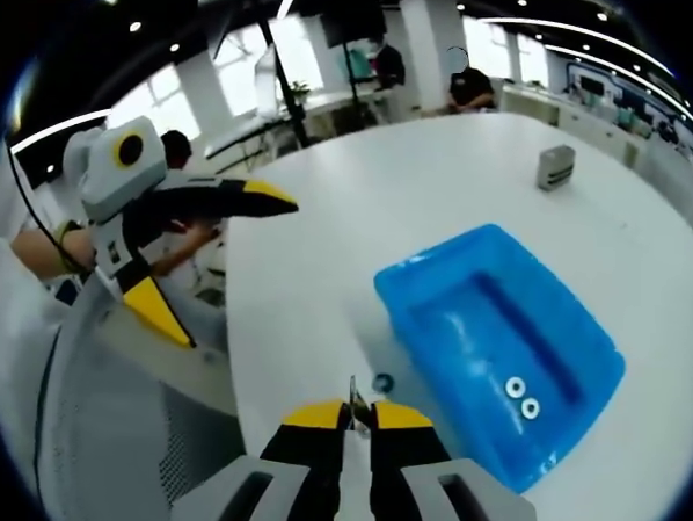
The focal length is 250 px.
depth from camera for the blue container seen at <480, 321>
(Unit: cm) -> 17.7 cm.
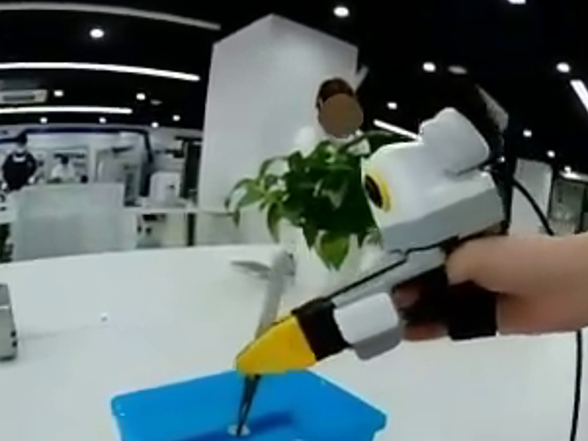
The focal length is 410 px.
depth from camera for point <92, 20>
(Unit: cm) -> 335.6 cm.
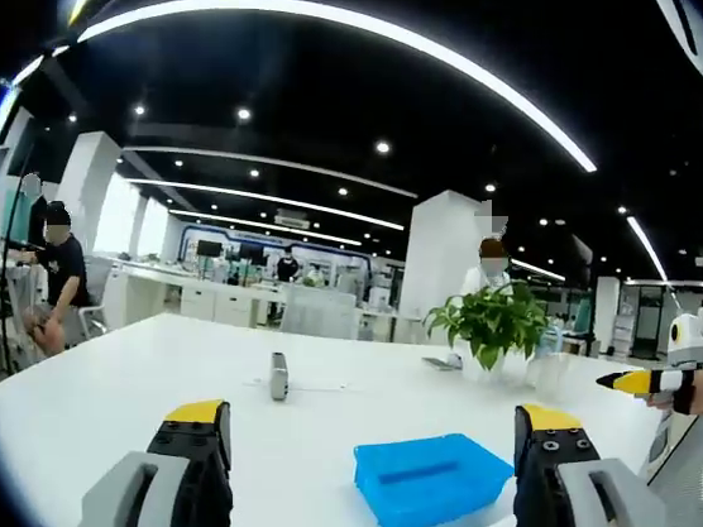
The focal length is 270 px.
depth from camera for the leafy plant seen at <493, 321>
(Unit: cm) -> 64.4 cm.
